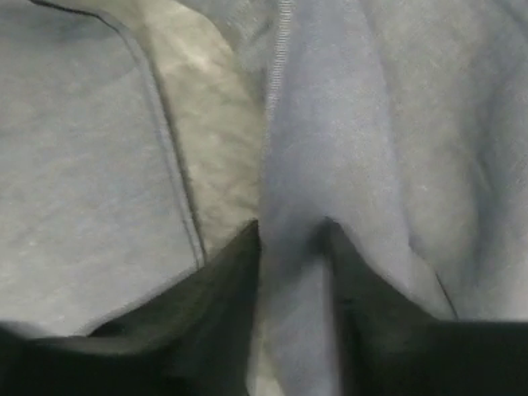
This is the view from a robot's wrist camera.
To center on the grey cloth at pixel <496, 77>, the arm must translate right.
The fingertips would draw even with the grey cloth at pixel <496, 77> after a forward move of 62 millimeters.
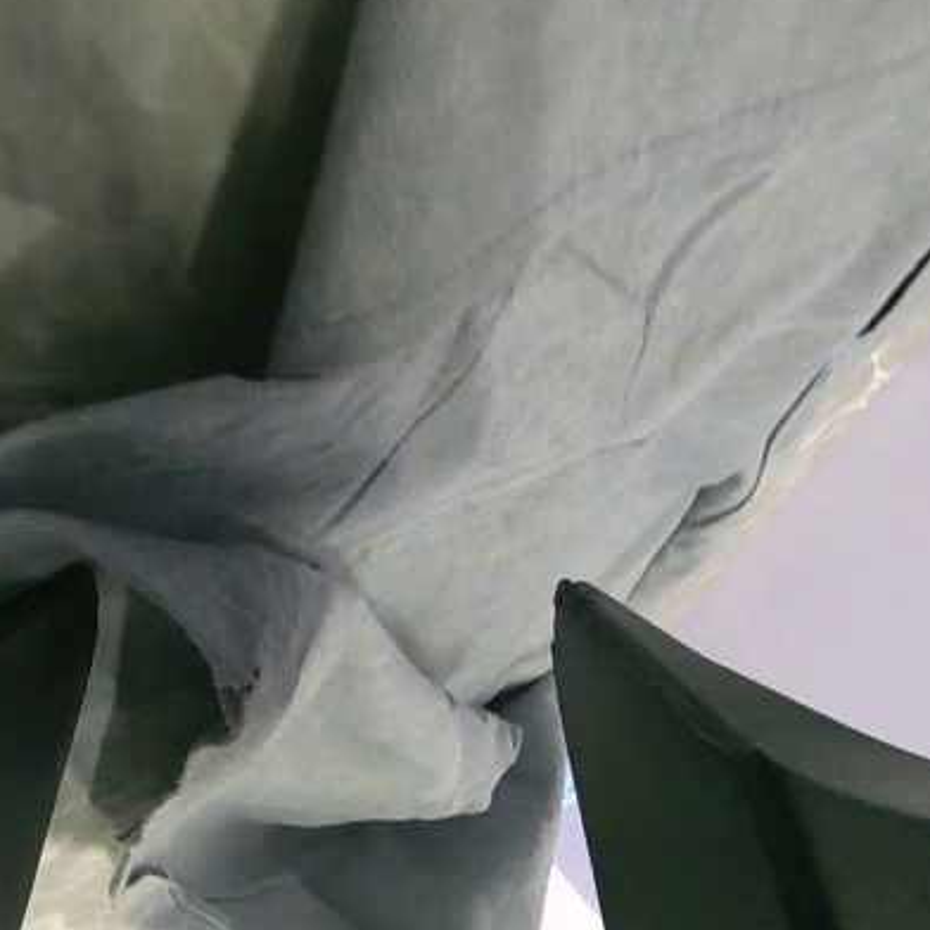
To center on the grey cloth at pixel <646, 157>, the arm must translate right.
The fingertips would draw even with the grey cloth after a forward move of 40 millimeters.
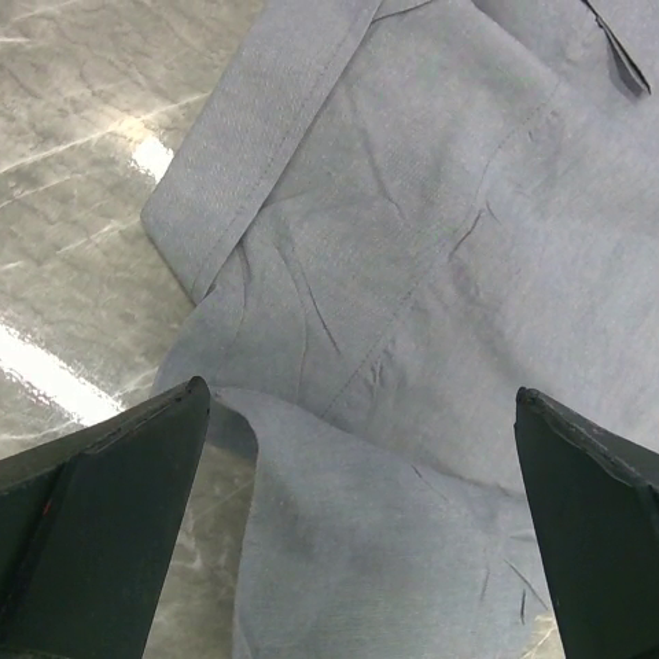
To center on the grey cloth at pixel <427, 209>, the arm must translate right.
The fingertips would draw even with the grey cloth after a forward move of 136 millimeters.
